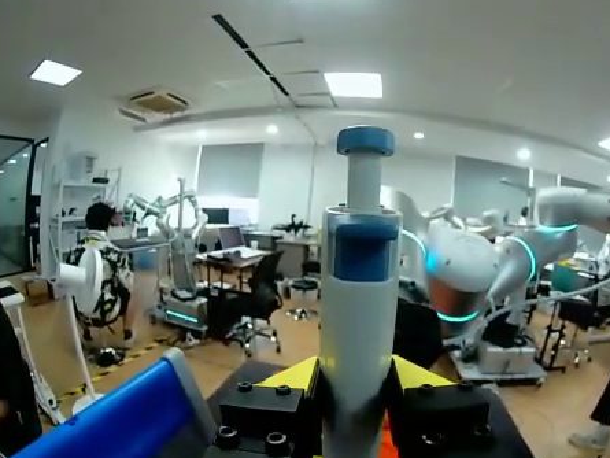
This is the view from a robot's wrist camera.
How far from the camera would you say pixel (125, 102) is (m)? The camera is 3.247 m from pixel (125, 102).
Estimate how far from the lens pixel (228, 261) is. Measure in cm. Looks like 235.9 cm.
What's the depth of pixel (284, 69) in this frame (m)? Its depth is about 2.670 m.
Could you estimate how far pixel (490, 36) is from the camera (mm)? It's about 1457 mm away.
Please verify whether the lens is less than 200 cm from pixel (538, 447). yep
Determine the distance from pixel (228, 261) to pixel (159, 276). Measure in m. 1.935 m or so.
